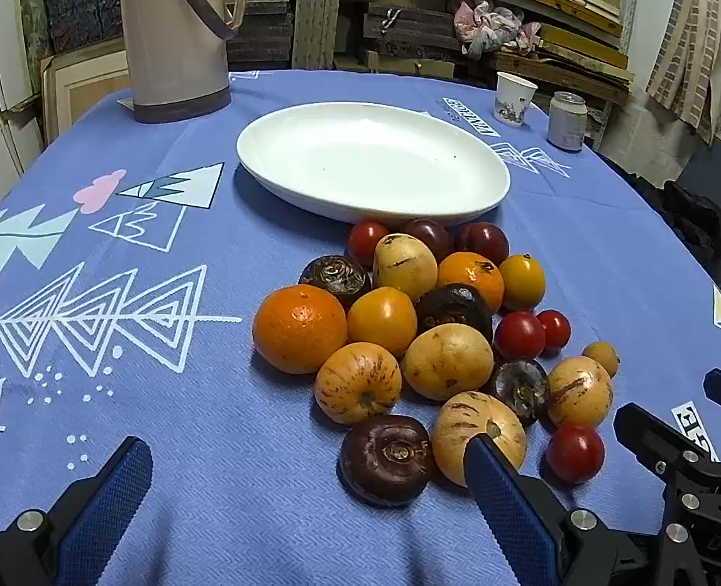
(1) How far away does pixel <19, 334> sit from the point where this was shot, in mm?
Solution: Roughly 180 millimeters.
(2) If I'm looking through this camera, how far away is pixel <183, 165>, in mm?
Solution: Roughly 352 millimeters.
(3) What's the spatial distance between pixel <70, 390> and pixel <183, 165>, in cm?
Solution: Roughly 26.8 centimeters.
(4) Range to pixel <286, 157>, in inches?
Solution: Roughly 13.8 inches.
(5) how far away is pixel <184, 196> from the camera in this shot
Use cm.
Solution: Roughly 30.9 centimeters.
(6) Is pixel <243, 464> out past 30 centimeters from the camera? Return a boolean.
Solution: False
